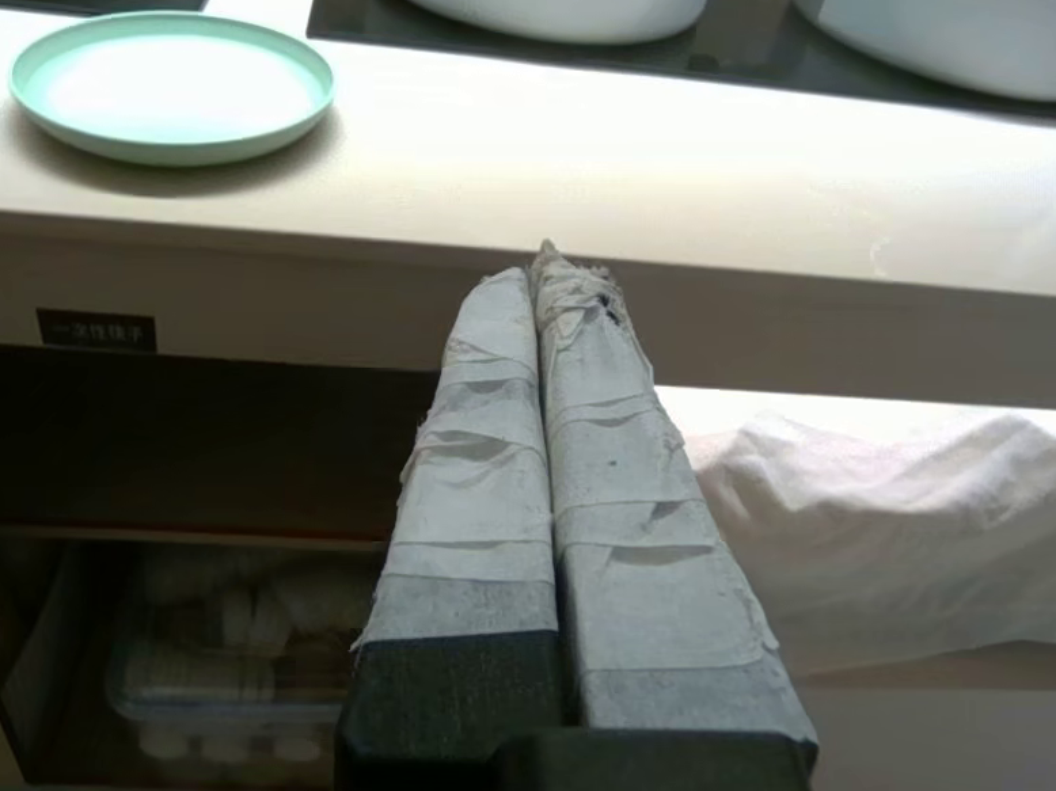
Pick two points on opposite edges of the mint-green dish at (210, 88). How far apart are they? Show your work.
Real span ≈ 19.4 cm
Opposite edges: (11, 88), (333, 88)
Apparent span = 333 - 11 = 322 px
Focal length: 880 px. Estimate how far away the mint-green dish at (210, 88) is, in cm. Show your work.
Depth = focal length × real span / apparent span = 880 × 19.4 / 322 = 53.0 cm
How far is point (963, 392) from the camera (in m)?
0.585
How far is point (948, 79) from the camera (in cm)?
77.3
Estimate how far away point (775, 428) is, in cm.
82.0
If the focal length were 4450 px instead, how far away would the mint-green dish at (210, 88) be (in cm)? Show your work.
Depth = focal length × real span / apparent span = 4450 × 19.4 / 322 = 268.1 cm
